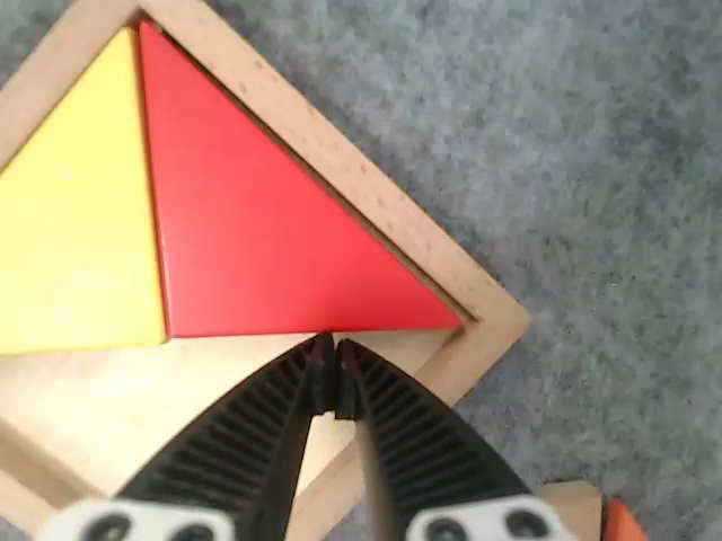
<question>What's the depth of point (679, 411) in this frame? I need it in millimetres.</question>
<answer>139 mm</answer>
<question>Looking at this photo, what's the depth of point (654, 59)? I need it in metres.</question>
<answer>0.124 m</answer>
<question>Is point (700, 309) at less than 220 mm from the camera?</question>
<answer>Yes</answer>
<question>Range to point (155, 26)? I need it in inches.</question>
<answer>4.3 in</answer>
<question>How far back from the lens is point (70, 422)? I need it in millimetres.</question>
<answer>133 mm</answer>
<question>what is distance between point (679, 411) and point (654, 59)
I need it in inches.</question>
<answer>3.6 in</answer>
